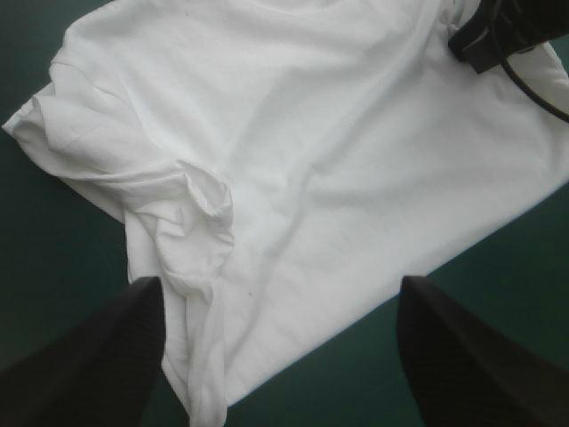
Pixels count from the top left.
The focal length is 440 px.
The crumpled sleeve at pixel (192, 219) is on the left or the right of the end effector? Left.
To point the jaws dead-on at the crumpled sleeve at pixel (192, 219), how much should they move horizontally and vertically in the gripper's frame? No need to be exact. Left 6 cm, then down 6 cm.
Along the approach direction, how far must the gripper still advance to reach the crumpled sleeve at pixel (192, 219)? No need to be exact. ~19 cm.
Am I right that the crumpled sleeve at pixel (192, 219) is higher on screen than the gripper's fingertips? Yes.
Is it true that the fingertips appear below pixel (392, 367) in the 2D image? No.
